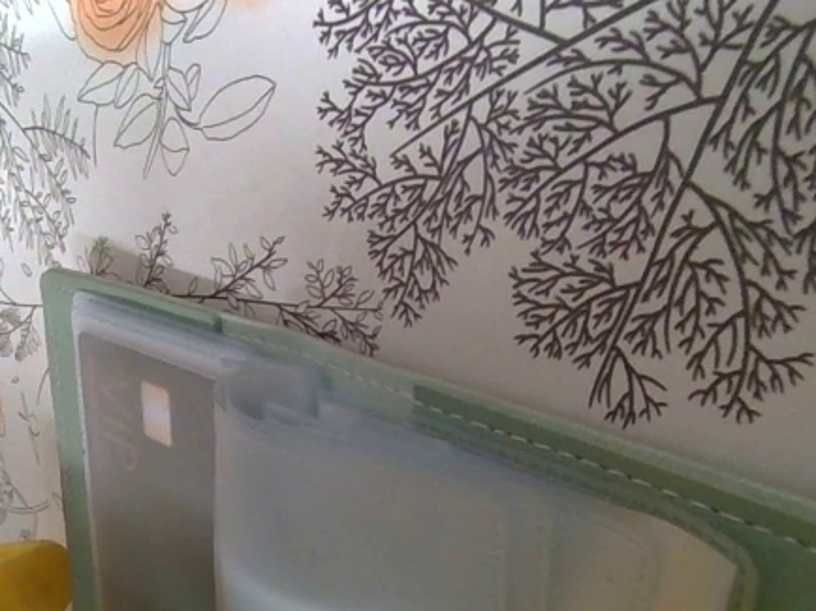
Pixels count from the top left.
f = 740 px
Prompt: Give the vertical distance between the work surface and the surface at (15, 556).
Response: 1.6 centimetres

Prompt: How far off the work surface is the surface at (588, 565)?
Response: 0.0 centimetres

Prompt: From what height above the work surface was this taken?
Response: 7.9 centimetres

